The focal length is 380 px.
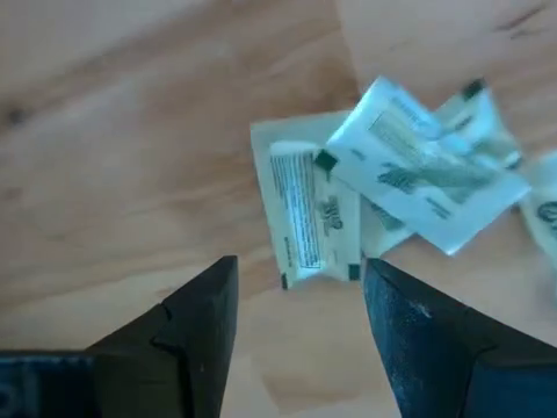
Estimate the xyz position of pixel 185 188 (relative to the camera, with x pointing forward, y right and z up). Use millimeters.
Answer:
(132, -33, 7)

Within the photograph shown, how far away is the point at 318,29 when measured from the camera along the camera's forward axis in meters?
0.11

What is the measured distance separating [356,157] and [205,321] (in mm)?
78

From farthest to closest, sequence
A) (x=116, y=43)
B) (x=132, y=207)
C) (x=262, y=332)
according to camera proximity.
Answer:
(x=262, y=332), (x=132, y=207), (x=116, y=43)

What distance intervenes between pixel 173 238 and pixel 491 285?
127mm

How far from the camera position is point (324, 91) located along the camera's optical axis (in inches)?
4.67

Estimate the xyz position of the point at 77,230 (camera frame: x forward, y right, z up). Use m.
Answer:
(0.138, -0.075, -0.008)

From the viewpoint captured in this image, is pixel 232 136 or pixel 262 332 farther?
pixel 262 332

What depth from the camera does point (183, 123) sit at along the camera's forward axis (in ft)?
0.40

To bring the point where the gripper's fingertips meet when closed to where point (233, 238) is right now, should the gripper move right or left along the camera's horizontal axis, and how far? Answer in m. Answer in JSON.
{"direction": "left", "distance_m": 0.025}

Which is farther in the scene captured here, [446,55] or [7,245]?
[7,245]

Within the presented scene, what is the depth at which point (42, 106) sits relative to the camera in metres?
0.12

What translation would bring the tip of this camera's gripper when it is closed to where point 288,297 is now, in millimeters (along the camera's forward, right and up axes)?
(44, -4, -16)

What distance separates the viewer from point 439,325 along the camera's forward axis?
6.8cm

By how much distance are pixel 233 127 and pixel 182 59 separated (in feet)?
0.08

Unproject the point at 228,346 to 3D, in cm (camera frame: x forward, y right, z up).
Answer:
(9.2, -1.3, -3.4)

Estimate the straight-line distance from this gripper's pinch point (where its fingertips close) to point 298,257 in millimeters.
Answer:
32

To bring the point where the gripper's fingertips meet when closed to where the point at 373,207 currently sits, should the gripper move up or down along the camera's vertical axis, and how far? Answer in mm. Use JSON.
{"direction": "up", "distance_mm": 21}

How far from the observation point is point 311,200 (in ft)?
0.43

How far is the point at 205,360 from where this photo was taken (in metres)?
0.07

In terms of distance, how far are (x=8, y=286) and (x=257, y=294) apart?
0.331 feet

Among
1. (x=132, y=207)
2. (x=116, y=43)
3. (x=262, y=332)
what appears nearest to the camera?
(x=116, y=43)

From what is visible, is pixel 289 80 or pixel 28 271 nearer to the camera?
pixel 289 80

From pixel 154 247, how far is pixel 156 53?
0.226 ft

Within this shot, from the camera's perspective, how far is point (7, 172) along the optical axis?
128 mm

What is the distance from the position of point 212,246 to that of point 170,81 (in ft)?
0.20

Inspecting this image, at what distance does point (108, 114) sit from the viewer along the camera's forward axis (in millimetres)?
120
